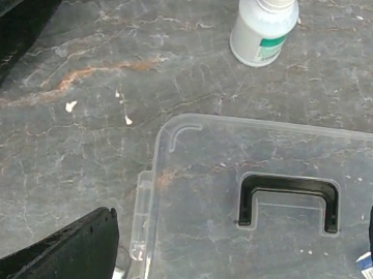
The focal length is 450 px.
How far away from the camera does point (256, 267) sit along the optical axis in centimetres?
35.3

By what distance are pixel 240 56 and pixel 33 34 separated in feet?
0.534

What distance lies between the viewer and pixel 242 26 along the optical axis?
344mm

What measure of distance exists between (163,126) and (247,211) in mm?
97

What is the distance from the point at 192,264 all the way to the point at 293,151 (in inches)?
4.98

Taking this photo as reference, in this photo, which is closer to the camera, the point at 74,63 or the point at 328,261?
the point at 328,261

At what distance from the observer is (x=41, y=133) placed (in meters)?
0.376

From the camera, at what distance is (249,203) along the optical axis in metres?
0.340

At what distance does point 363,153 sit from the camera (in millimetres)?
376

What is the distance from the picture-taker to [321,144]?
378 millimetres

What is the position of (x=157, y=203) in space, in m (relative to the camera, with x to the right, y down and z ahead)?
(-0.022, 0.051, 0.363)

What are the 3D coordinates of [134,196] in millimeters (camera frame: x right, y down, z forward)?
(-40, 46, 364)

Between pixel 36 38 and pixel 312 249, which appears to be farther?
pixel 36 38

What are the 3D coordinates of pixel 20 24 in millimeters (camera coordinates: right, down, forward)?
(-117, -82, 342)

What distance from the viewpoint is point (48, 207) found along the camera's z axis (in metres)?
0.362

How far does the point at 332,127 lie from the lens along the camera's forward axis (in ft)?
1.252

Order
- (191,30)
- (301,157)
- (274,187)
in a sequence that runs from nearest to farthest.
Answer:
(274,187) < (301,157) < (191,30)

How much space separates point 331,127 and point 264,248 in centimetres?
12.1

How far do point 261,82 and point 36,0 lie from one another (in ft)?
0.608

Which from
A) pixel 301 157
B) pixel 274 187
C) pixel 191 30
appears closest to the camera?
pixel 274 187

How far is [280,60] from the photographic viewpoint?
396 millimetres

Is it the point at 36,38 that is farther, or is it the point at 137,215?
the point at 36,38

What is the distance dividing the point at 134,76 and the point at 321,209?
19.2 centimetres
